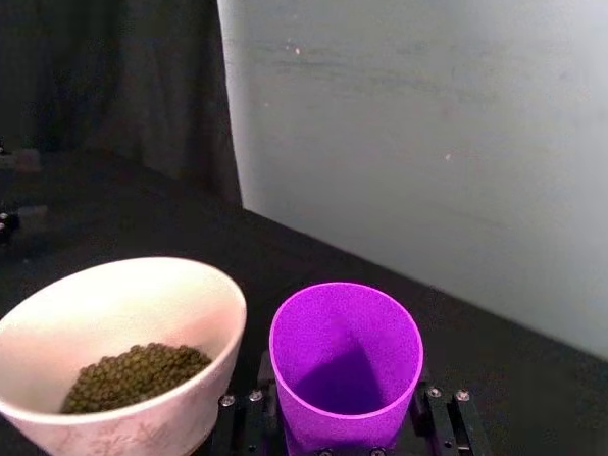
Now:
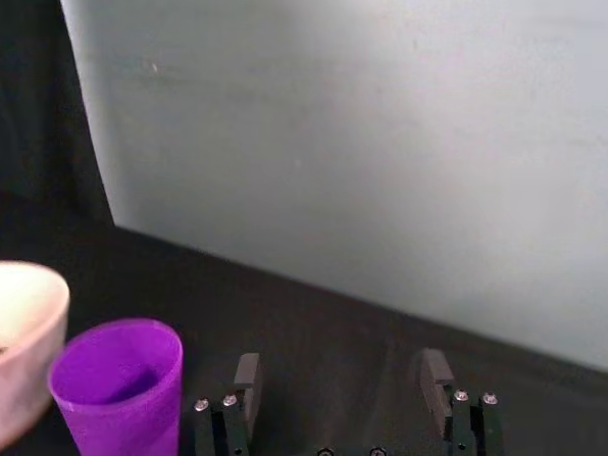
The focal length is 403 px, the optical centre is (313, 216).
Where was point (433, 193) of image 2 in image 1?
out of view
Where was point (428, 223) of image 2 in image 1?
out of view
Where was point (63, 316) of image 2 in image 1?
[243, 329]
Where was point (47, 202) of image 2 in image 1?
[188, 182]
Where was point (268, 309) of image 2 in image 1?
[438, 332]
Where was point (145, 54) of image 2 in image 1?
[289, 38]
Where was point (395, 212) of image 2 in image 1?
[565, 222]
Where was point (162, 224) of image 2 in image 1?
[289, 212]
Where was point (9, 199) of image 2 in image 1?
[163, 179]
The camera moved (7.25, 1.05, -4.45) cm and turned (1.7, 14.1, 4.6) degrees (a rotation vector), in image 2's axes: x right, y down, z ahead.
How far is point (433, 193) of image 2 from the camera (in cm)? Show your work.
In image 1: out of view, so can't triangulate
Depth ≈ 65.3 cm
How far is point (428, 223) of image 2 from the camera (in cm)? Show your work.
In image 1: out of view, so can't triangulate
Depth ≈ 67.4 cm
